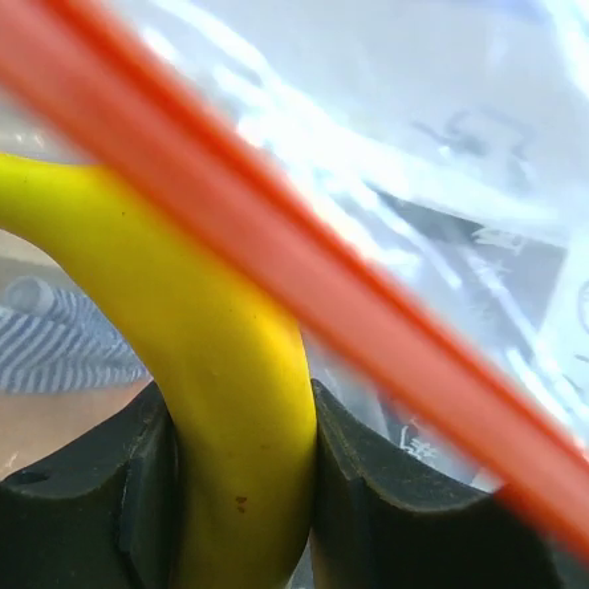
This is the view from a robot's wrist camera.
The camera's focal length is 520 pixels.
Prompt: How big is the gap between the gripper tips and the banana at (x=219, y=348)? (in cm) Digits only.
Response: 6

